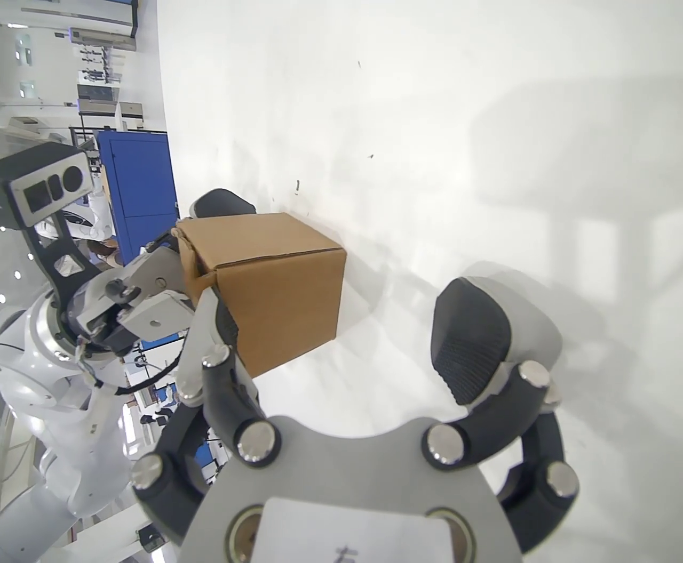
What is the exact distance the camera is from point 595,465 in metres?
0.093

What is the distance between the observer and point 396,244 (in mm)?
140

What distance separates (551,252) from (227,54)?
1.058 feet

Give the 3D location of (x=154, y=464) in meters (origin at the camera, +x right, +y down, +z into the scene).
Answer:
(-0.050, 0.049, 0.061)

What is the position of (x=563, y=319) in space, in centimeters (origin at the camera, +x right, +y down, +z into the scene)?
(7.9, 1.8, 9.4)

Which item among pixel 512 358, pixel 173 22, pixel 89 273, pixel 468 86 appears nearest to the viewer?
pixel 512 358

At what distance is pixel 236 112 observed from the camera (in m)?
0.246

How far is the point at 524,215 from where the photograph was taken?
9.6cm

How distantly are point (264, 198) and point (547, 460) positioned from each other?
0.246 m

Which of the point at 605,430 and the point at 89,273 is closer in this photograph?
the point at 605,430

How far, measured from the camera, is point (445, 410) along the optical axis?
14.0 cm

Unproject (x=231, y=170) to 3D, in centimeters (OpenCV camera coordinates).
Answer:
(-13.2, -11.4, 28.1)

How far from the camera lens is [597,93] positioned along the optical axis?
7.4 centimetres

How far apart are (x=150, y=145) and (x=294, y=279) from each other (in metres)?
1.143

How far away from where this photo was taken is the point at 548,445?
2.78 inches

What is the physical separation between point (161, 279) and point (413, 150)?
19.2 centimetres

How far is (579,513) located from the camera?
0.100 metres

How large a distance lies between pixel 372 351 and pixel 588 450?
0.111 m

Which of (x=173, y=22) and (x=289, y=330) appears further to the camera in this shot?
(x=173, y=22)

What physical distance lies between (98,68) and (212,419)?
259.16 inches

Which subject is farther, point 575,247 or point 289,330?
point 289,330

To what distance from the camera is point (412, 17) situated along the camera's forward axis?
10.9 cm

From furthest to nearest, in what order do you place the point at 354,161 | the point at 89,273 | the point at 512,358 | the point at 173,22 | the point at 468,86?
the point at 173,22 > the point at 89,273 > the point at 354,161 > the point at 468,86 > the point at 512,358
